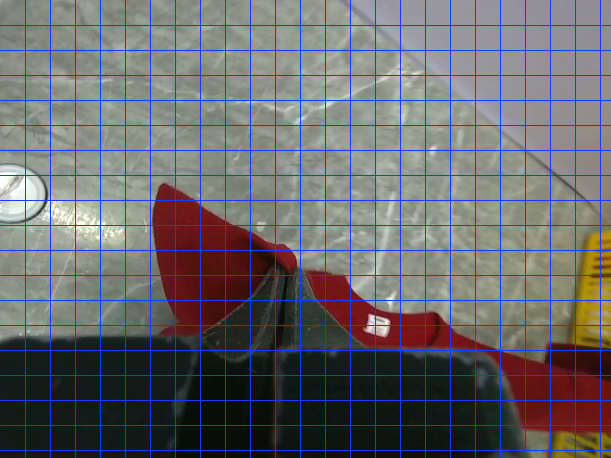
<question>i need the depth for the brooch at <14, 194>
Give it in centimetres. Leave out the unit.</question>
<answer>26.9</answer>
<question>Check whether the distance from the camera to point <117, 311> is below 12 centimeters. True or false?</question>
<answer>false</answer>
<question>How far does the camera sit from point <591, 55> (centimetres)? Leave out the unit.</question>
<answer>38.4</answer>
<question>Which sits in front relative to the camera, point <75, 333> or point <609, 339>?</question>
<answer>point <75, 333></answer>
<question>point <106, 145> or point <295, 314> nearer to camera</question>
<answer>point <295, 314></answer>
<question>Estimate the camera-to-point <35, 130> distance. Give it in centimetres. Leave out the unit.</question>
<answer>27.8</answer>
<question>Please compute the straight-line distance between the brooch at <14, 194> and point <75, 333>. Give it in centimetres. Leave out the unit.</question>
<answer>11.2</answer>
